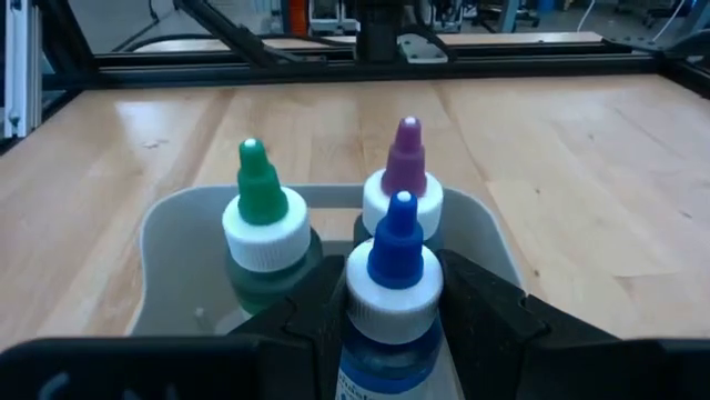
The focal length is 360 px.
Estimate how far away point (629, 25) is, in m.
3.299
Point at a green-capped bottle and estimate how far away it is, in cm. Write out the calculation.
Position in the image: (274, 255)
Endpoints: (226, 236), (306, 206)
Size in pixels = √((306 - 226)² + (236 - 206)²) = 85 px
True size ≈ 2.6 cm
Distance from the camera = focal length × true size / size in pixels = 360 × 2.6 / 85 = 11.0 cm
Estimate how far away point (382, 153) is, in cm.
32.1
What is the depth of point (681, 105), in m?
0.392
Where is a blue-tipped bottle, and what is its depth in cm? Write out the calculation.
Position in the image: (393, 333)
Endpoints: (348, 293), (437, 300)
Size in pixels = √((437 - 348)² + (300 - 293)²) = 89 px
True size ≈ 2.2 cm
Distance from the camera = focal length × true size / size in pixels = 360 × 2.2 / 89 = 8.9 cm
